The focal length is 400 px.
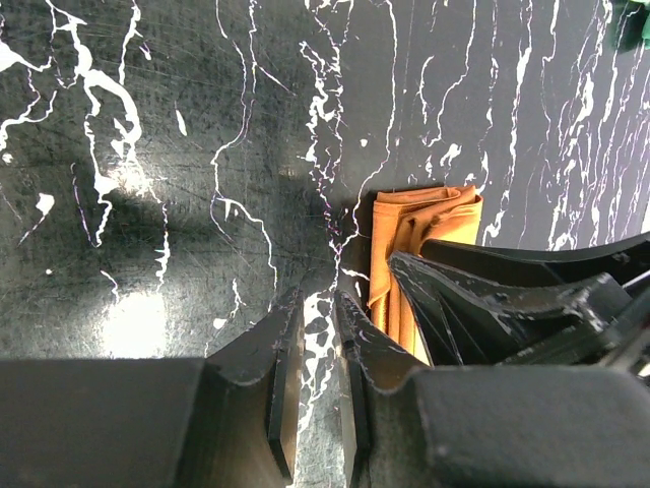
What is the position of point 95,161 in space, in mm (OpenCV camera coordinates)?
(-88, -33, 150)

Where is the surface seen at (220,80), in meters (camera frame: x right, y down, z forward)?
(-0.046, -0.072, 0.171)

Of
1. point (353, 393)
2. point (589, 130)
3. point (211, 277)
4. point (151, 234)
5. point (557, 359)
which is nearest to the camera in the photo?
point (353, 393)

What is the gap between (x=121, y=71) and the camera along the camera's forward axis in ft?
0.488

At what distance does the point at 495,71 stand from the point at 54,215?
11.24 inches

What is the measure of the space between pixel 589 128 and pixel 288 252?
357mm

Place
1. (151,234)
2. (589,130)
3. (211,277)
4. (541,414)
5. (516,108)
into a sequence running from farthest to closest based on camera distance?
(589,130), (516,108), (211,277), (151,234), (541,414)

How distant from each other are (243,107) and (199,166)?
0.111 feet

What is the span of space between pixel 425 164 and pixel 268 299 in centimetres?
13.5

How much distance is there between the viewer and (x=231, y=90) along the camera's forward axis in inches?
6.88

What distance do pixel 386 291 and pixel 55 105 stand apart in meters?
0.194

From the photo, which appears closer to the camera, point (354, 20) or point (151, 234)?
point (151, 234)

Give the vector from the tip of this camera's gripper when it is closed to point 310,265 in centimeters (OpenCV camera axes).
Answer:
(-0.7, -0.9, 7.4)

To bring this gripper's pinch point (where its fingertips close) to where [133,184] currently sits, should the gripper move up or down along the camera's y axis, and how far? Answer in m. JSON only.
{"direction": "up", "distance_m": 0.045}

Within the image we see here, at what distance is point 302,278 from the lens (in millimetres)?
221

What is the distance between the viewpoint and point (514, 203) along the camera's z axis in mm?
339

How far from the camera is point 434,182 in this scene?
27.0cm

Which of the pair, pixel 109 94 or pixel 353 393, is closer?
pixel 353 393

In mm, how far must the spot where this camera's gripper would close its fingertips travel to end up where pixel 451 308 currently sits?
78

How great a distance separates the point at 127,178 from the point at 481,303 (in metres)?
0.155

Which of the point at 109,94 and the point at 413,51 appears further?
the point at 413,51

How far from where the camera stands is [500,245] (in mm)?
340

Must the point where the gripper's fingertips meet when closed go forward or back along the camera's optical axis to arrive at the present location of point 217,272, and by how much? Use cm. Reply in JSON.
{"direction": "forward", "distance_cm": 4.1}

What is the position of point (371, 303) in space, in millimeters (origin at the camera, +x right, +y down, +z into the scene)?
(29, 36, 256)

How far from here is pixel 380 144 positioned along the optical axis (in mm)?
233

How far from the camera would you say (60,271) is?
5.96 inches

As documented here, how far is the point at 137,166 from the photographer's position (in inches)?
6.27
